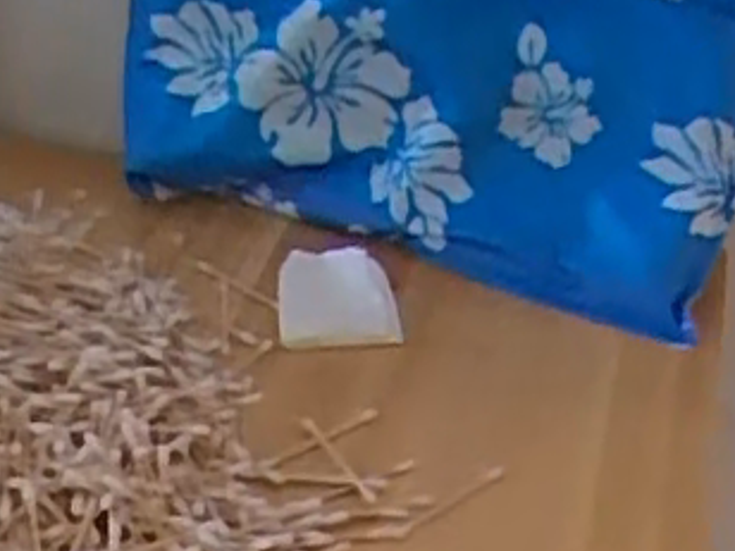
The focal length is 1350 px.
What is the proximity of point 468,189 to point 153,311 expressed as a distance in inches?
6.98

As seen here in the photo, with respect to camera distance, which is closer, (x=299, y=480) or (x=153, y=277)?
(x=299, y=480)

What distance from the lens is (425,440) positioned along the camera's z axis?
2.068 feet

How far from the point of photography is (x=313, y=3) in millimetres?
682

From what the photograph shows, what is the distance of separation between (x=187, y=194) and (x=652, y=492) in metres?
0.302

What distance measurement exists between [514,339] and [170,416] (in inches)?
7.03

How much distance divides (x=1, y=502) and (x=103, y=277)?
0.160 metres

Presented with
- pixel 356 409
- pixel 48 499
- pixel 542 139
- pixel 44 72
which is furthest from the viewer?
pixel 44 72

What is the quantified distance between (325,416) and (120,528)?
11.9 centimetres

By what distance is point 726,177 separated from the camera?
2.297 feet

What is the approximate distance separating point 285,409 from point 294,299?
69 millimetres

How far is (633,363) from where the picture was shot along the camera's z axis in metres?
0.677

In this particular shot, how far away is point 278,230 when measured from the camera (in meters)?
0.745

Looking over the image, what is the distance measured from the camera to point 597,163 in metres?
0.709

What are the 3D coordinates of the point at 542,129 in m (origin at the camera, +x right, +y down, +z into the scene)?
(0.092, -0.076, 0.704)

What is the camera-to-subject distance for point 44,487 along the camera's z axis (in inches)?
22.50

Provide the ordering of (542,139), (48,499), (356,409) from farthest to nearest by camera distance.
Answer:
(542,139)
(356,409)
(48,499)

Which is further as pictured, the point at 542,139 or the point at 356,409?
the point at 542,139

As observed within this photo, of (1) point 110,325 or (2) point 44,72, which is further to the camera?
(2) point 44,72

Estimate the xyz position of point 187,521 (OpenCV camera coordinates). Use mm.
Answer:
(-76, 104, 572)

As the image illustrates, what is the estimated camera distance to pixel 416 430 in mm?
636

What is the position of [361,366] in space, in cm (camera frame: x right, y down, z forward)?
(-0.3, 4.5, 67.1)

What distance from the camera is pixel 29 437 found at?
1.919 ft
